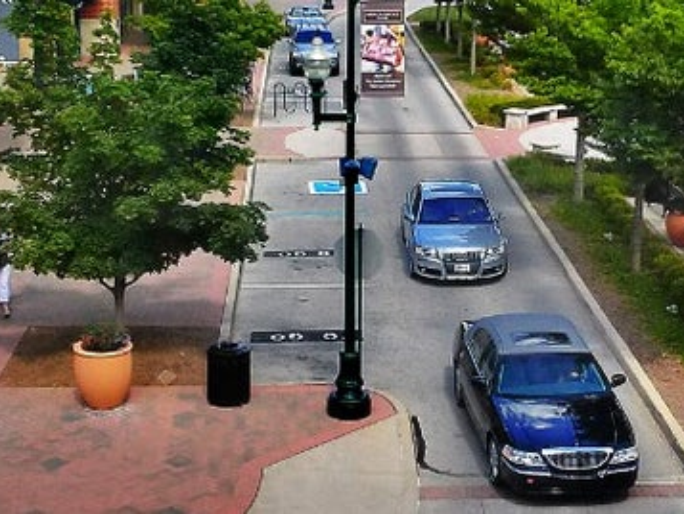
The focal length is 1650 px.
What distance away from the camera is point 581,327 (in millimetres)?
27750

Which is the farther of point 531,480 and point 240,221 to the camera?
point 240,221

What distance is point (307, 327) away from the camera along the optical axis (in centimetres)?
2766

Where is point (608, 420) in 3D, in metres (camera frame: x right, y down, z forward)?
(3.29, 2.03, 20.19)

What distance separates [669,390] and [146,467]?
7872 millimetres

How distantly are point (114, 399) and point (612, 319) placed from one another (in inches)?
366

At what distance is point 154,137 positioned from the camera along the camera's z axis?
23.2 metres

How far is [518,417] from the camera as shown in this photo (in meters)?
20.2

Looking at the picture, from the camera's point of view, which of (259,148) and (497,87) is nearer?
(259,148)

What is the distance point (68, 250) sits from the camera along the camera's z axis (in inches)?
915

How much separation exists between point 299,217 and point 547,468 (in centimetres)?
1779

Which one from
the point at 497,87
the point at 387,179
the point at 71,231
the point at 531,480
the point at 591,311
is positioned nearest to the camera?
the point at 531,480

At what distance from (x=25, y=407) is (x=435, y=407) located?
18.8ft

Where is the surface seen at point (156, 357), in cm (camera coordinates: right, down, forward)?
(-283, 154, 2537)

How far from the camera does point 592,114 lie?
32.3 meters

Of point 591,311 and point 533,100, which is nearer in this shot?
point 591,311

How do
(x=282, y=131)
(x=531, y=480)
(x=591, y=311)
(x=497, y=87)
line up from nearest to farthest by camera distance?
(x=531, y=480), (x=591, y=311), (x=282, y=131), (x=497, y=87)

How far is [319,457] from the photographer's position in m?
21.4

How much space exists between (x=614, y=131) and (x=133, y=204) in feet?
25.4

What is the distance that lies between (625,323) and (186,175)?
331 inches

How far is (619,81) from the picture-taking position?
25602 millimetres

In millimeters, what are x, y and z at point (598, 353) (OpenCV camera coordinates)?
(4109, 1551, 26181)

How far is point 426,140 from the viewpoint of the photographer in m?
48.1
